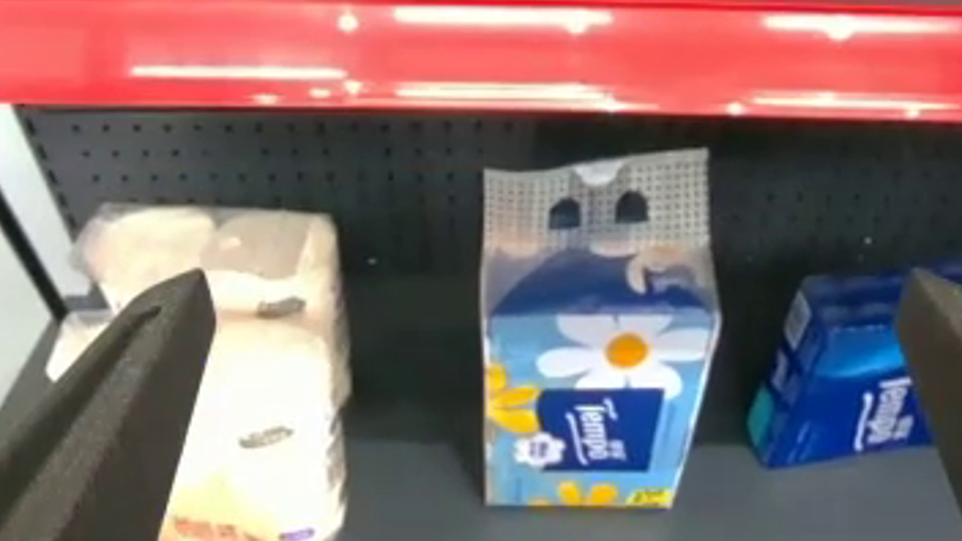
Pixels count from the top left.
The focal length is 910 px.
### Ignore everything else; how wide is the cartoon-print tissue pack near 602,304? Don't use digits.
thirteen centimetres

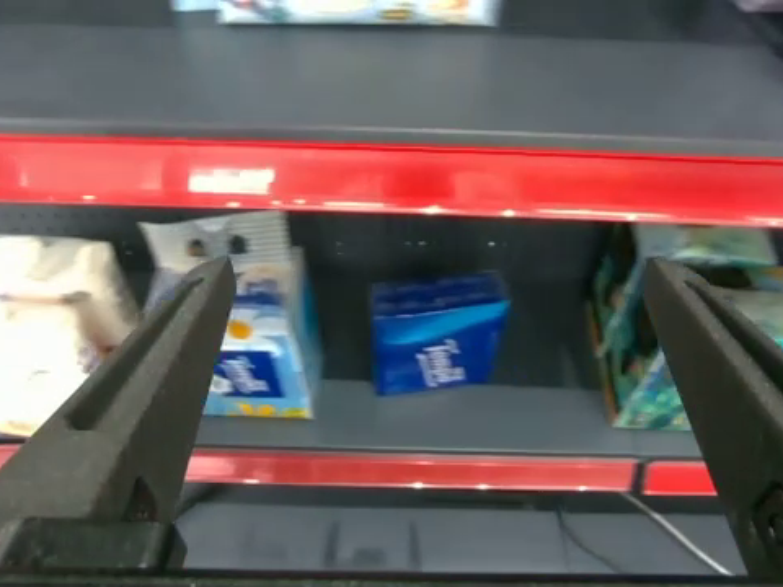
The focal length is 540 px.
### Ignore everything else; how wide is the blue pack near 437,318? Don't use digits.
fourteen centimetres

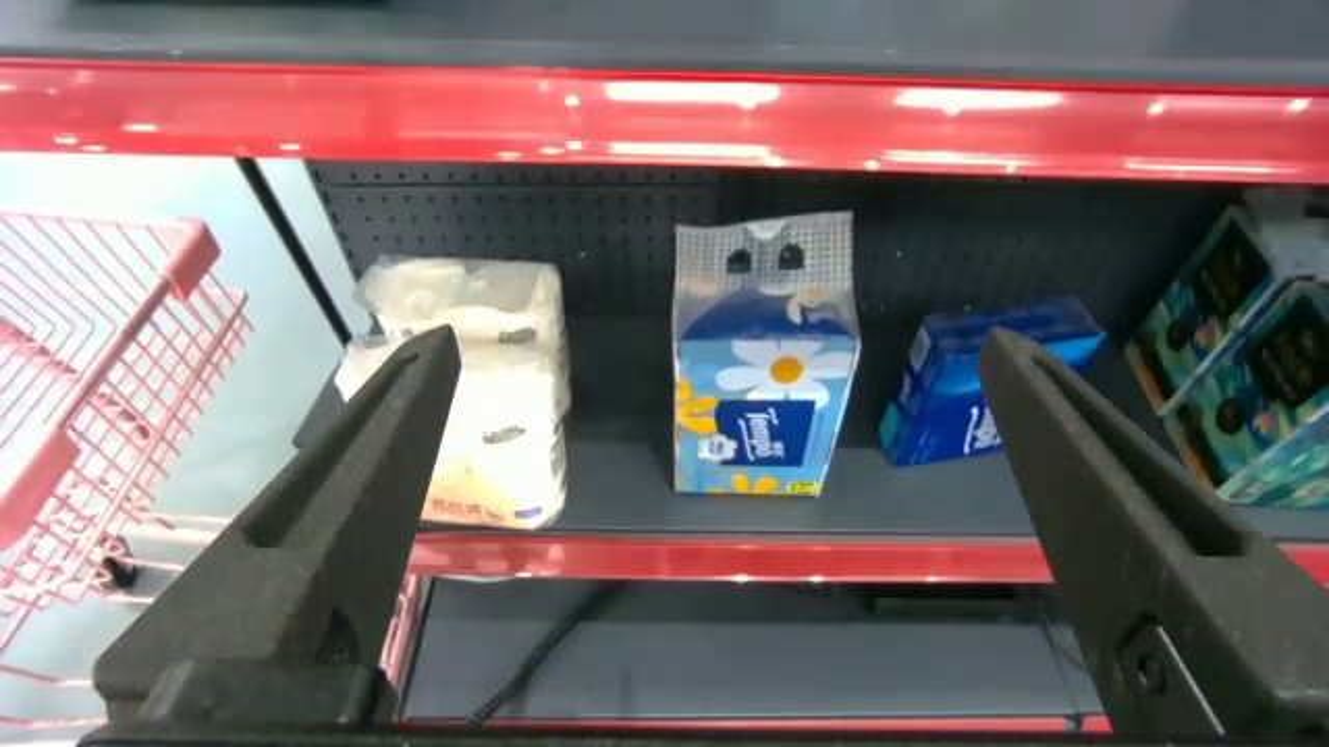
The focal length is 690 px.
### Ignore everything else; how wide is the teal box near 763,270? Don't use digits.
thirteen centimetres

